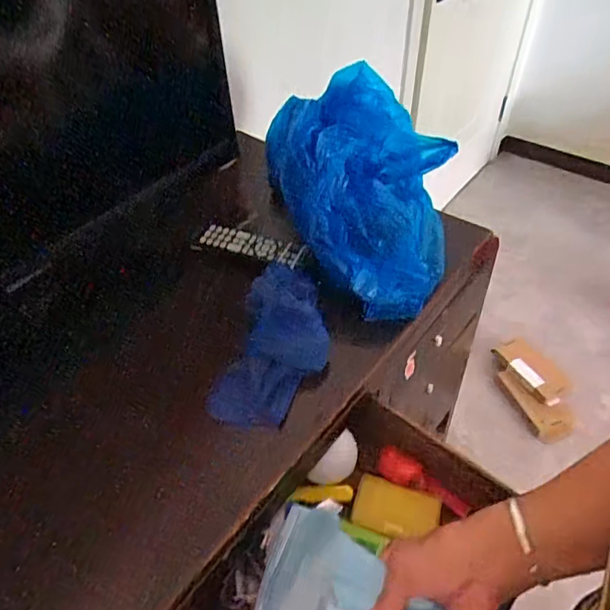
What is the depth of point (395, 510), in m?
0.592
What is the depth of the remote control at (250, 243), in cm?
71.7
